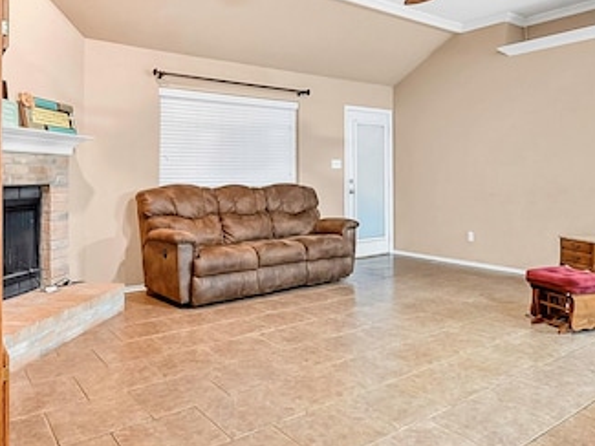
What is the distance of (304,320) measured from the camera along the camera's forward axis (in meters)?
3.97

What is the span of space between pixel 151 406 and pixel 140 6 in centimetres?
364

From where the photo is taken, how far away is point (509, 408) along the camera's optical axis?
7.79 feet

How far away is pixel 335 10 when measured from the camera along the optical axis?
5449 millimetres

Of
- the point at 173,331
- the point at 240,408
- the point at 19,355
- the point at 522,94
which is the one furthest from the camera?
the point at 522,94

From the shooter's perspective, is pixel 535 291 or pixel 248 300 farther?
pixel 248 300

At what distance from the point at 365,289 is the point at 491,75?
3021 millimetres

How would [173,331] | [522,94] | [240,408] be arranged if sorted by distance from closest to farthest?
[240,408] → [173,331] → [522,94]

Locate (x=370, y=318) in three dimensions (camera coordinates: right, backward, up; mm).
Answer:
(563, -4009, -737)

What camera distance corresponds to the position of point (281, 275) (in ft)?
16.0

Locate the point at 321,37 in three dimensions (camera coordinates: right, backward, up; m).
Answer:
(0.27, -5.86, 2.02)

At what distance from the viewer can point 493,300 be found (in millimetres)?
4593

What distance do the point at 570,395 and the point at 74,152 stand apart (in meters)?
4.34

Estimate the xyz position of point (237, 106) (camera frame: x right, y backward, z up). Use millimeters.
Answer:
(-668, -6016, 1294)

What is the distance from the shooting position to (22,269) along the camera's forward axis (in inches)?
159

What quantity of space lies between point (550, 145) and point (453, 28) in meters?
1.82

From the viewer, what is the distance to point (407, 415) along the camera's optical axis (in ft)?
7.59

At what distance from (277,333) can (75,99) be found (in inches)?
113

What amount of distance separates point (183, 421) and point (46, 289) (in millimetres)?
2325

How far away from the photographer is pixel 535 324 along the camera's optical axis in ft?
12.4

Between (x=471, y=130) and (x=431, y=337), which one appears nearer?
(x=431, y=337)

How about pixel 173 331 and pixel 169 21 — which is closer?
pixel 173 331

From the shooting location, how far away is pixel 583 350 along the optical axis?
3.20 metres
